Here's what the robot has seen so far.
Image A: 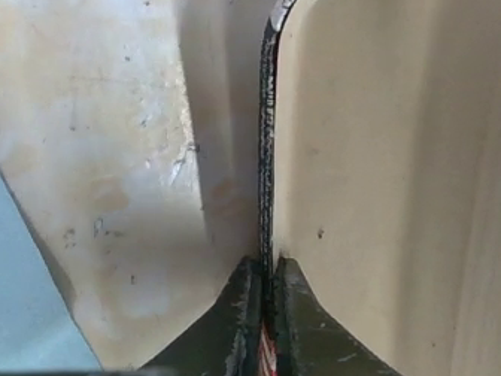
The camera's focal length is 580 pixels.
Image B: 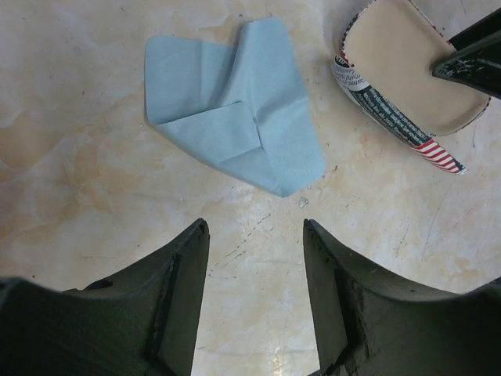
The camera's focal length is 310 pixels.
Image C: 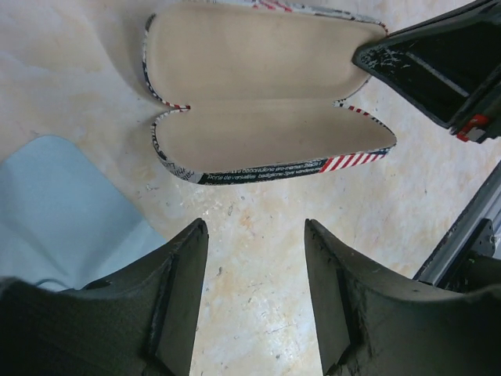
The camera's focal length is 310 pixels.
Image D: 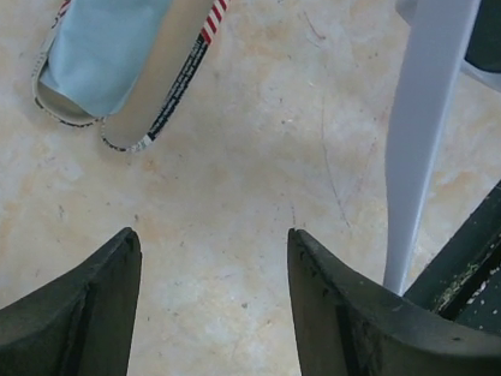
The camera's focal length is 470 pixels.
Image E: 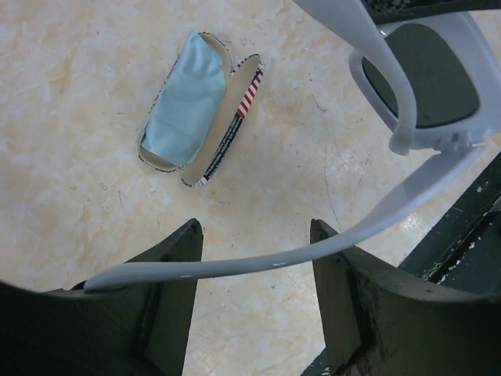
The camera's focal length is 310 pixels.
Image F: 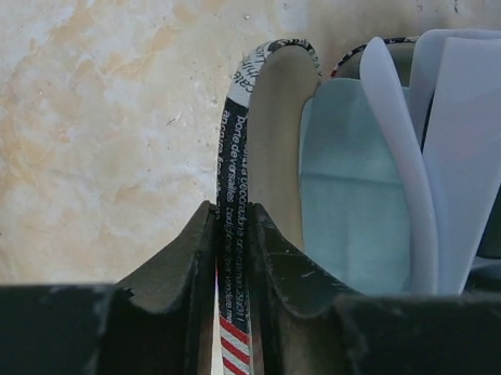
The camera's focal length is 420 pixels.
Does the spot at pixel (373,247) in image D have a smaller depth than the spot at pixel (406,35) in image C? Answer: no
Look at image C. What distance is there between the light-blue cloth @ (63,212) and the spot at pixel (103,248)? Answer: 2.9 centimetres
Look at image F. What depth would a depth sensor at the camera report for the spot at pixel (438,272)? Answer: 10.7 centimetres
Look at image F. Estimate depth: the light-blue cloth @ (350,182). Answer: 15.7 centimetres
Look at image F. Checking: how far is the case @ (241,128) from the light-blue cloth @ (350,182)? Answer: 5.9 centimetres
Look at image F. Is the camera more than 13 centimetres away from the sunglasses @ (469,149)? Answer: no
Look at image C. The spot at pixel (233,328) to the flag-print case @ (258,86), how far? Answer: 17.2 centimetres
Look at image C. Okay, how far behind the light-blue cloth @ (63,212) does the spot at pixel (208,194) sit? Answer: 4.8 centimetres
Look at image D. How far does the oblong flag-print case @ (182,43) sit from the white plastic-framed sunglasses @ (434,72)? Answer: 20.9 centimetres
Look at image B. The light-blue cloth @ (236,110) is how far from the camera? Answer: 22.4 centimetres
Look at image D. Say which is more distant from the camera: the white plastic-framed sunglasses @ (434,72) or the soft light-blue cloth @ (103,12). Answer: the soft light-blue cloth
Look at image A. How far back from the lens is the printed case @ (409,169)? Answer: 15.9 centimetres
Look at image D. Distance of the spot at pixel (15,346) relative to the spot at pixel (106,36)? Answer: 28.0 centimetres
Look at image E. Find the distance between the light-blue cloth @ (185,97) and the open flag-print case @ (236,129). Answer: 6.8 centimetres
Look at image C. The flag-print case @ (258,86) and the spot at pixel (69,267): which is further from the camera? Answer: the flag-print case @ (258,86)
